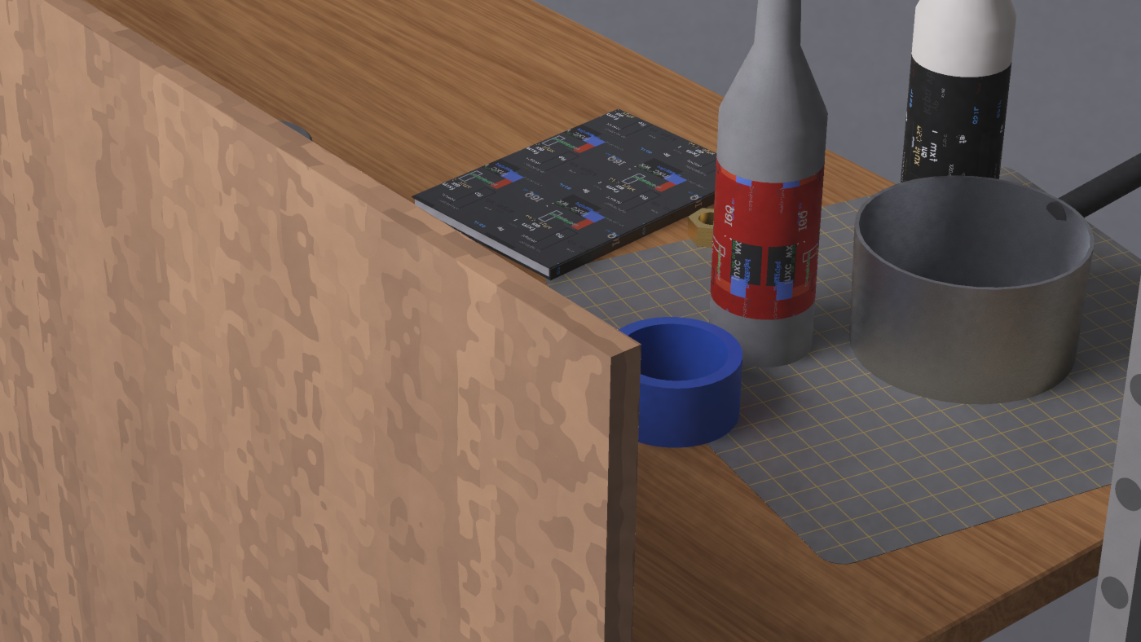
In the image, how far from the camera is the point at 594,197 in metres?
2.083

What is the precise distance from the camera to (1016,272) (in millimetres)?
1959

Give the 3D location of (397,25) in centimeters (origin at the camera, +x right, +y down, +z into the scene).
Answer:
(-15.9, -27.0, 239.2)

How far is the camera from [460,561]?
147.8cm

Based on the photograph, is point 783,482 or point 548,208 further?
point 548,208

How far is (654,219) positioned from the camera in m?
2.053

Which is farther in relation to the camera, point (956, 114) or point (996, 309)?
point (956, 114)

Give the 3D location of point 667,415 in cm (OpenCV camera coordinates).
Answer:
(6.6, 6.5, 177.9)

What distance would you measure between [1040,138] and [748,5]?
58.2 centimetres

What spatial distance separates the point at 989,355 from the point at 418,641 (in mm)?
500

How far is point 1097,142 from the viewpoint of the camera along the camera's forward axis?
3608 mm

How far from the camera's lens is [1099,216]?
3421 millimetres

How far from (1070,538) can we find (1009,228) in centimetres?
32.0

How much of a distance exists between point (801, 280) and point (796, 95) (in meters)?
0.143

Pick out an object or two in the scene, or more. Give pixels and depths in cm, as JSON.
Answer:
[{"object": "book", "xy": [578, 193], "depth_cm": 208.9}]

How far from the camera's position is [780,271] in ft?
6.052

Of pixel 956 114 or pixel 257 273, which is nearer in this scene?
pixel 257 273

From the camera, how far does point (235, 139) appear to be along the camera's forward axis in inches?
59.99
